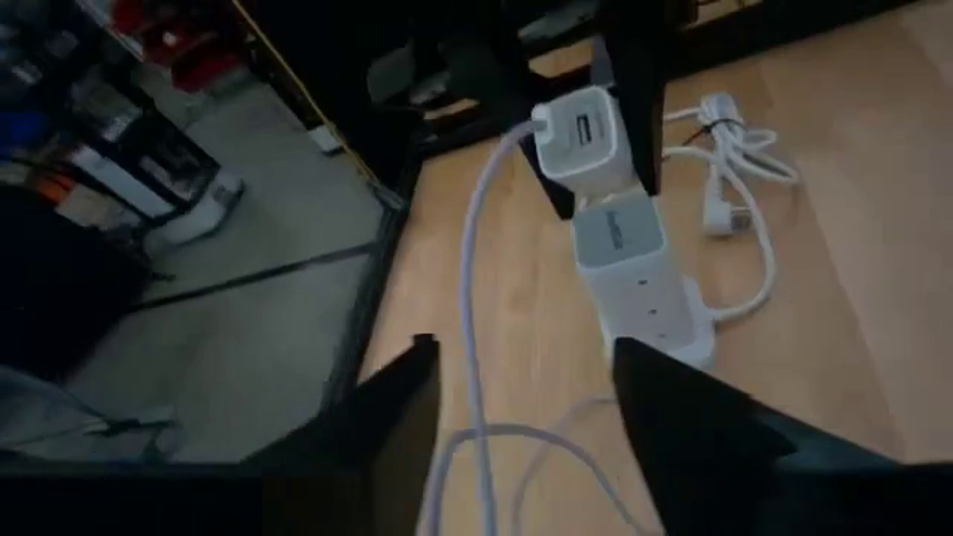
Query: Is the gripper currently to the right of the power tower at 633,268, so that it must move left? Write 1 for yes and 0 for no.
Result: 0
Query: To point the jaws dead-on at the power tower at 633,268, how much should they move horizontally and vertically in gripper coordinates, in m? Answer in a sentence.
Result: The sideways and vertical offset from the gripper's axis to the power tower at 633,268 is 0.089 m right and 0.049 m down.
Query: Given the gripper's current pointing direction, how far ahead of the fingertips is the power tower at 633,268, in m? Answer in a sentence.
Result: Measured along the approach axis, the fingertips are short of the power tower at 633,268 by 0.199 m.
